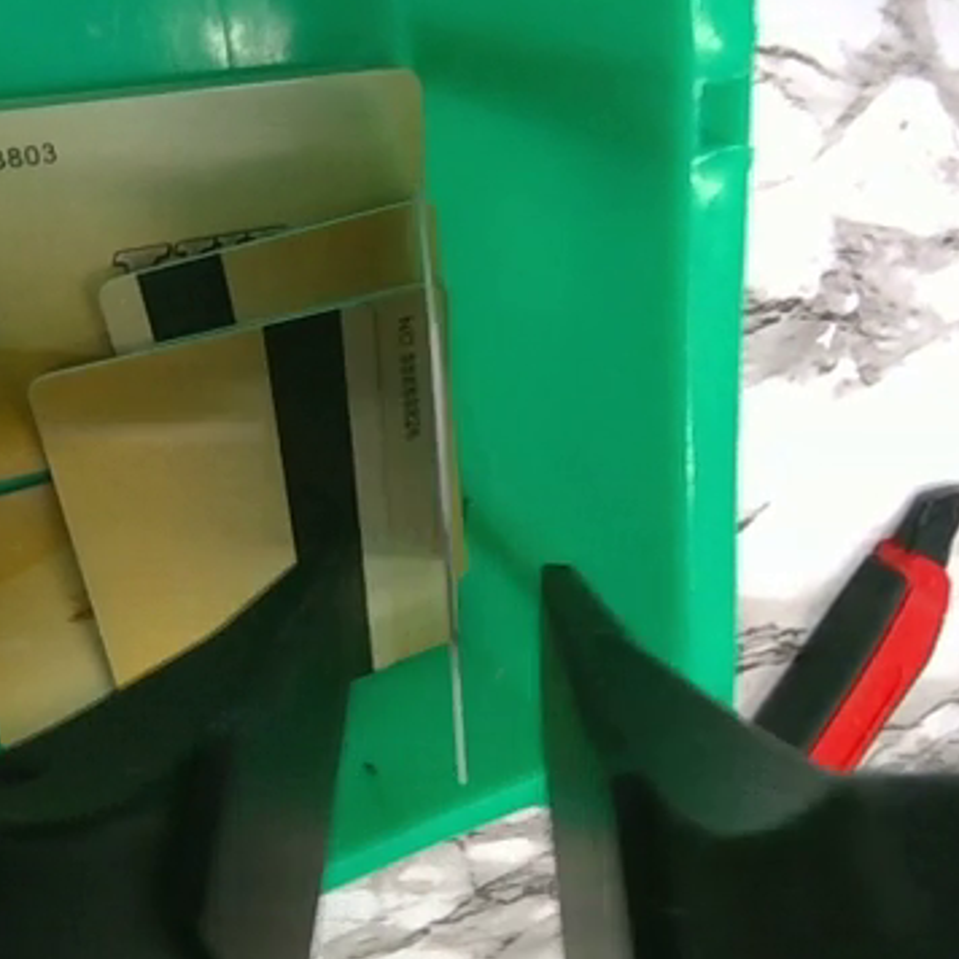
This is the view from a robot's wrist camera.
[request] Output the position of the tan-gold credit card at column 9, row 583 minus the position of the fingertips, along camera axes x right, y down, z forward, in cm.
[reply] -7.2, 0.3, 2.6
